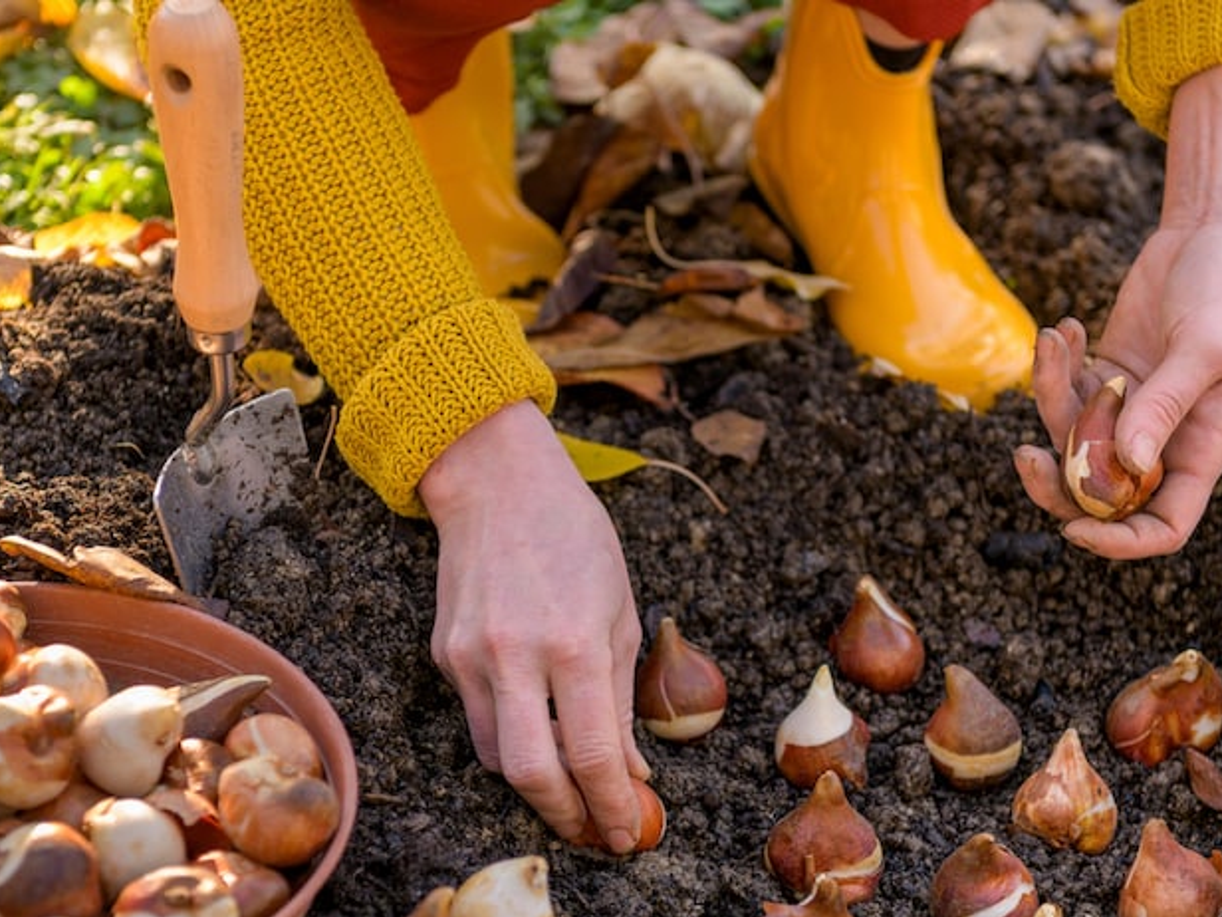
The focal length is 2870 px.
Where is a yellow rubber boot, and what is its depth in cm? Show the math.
Pixel: (487, 171)
Edge pixels: (467, 56), (510, 288)
Apparent size = sqrt((510 - 467)^2 + (288 - 56)^2) = 236 px
Physical size: about 11.9 cm
Depth = focal length * physical size / apparent size = 2870 * 11.9 / 236 = 144.7 cm
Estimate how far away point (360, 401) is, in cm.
116.1
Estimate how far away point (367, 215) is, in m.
1.16
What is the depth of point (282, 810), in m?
1.00
